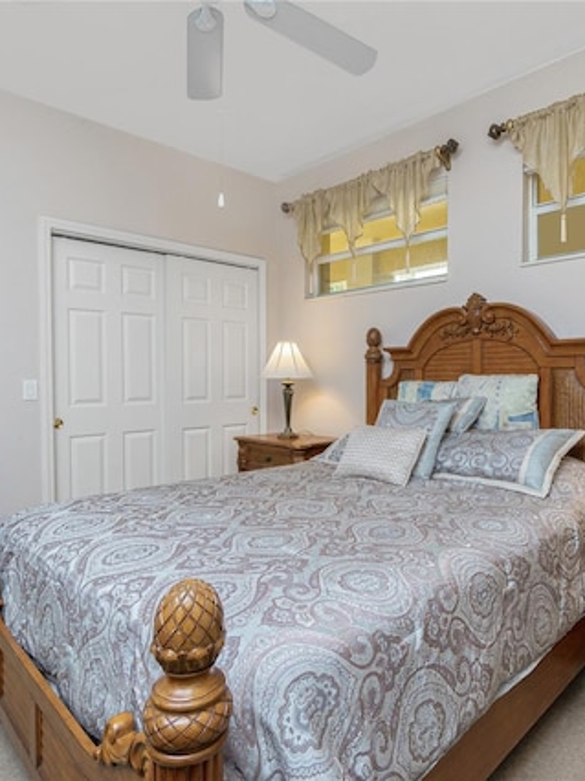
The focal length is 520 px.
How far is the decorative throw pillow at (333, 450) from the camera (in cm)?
276.1
